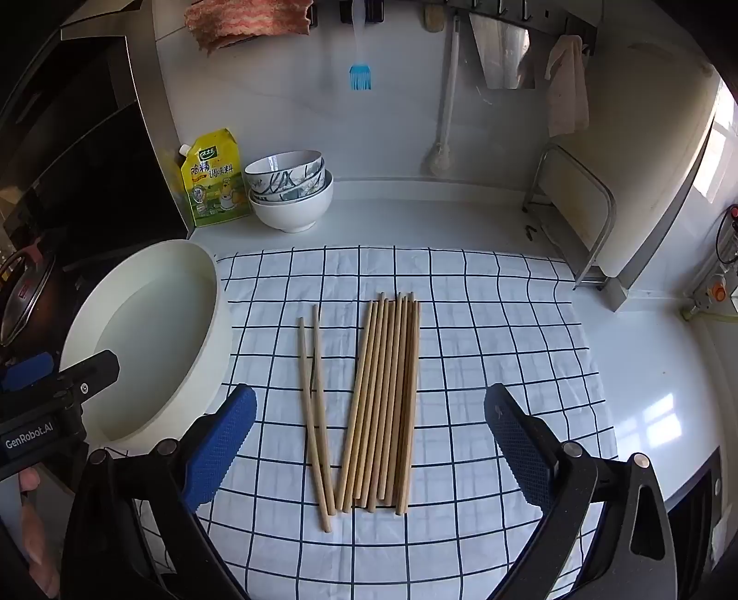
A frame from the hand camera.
- Pixel (x=453, y=272) and the yellow seasoning pouch seen at (x=212, y=178): which of them is farther from the lens?
- The yellow seasoning pouch seen at (x=212, y=178)
- Please tell me the depth of the white checked cloth seen at (x=485, y=323) as seen from the camera. (Unit: cm)
- 32.7 cm
- What is the range offset of pixel (x=261, y=241) behind the blue brush seen at (x=360, y=76), in cm?
- 15.4 cm
- Please determine whether pixel (x=473, y=196) is closer to the camera than pixel (x=260, y=95). Return a boolean.
- False
